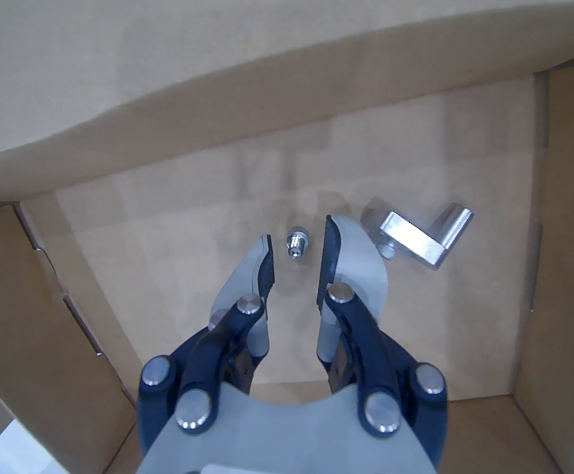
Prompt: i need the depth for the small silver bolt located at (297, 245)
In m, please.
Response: About 0.138 metres

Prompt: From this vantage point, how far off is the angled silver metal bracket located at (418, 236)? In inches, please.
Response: About 4.5 inches

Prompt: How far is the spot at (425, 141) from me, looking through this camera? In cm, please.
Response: About 12.2 centimetres

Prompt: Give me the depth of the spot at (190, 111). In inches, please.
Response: About 3.3 inches

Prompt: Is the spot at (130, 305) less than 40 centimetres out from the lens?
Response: Yes

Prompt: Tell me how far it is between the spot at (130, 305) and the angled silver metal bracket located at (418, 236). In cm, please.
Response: About 18.7 centimetres

